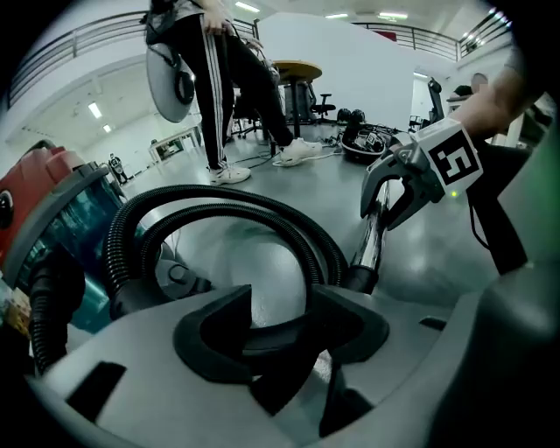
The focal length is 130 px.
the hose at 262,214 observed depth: 37 centimeters.
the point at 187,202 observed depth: 62 centimeters.
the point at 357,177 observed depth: 61 centimeters.
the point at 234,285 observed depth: 29 centimeters.
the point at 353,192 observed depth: 52 centimeters.
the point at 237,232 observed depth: 42 centimeters.
